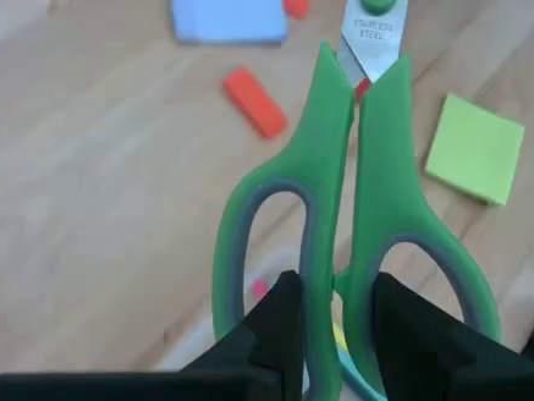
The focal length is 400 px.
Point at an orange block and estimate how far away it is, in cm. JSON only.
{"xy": [247, 93], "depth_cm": 27.0}
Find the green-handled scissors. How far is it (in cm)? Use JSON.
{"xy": [396, 219], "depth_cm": 9.1}
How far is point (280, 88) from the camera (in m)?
0.285
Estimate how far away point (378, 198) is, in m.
0.091
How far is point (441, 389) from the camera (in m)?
0.063
